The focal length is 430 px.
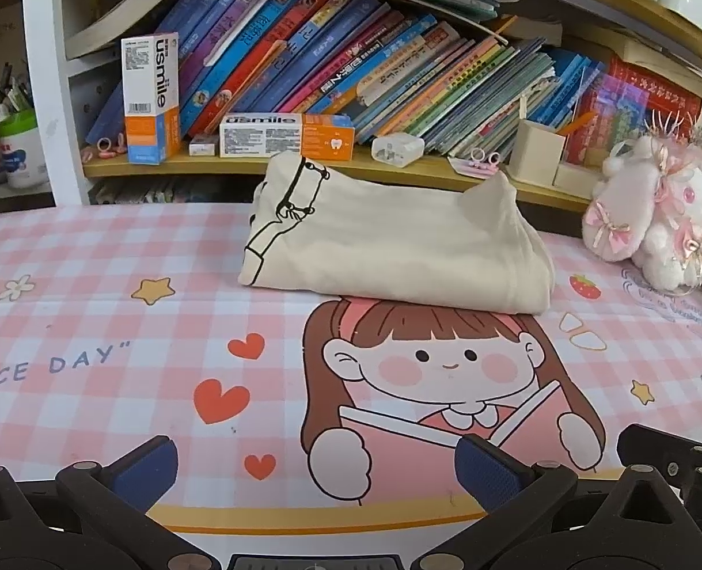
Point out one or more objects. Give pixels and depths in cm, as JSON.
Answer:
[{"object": "folded shirt", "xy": [397, 249], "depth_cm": 32.4}, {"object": "mat", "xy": [86, 307], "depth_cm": 29.1}]

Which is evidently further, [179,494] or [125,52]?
[125,52]

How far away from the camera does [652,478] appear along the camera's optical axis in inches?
2.83

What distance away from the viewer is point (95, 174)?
42.9 cm

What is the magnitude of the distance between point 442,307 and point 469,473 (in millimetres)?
227

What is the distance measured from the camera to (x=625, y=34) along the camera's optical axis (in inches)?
16.82

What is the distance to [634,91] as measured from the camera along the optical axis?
1.492 feet

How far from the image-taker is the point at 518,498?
7.5 cm

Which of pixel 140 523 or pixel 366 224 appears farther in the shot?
pixel 366 224

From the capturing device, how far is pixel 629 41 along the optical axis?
0.419 m

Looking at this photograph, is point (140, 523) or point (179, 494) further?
point (179, 494)

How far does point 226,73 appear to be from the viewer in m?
0.443

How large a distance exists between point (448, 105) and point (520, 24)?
0.563 ft

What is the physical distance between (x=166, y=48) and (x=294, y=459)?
0.410 meters

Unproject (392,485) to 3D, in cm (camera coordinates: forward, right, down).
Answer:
(20.9, 2.3, 10.5)

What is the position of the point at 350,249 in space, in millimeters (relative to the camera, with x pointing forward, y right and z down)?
(318, 0, -26)

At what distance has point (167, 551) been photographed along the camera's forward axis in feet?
0.181

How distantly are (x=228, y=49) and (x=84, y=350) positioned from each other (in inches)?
14.31
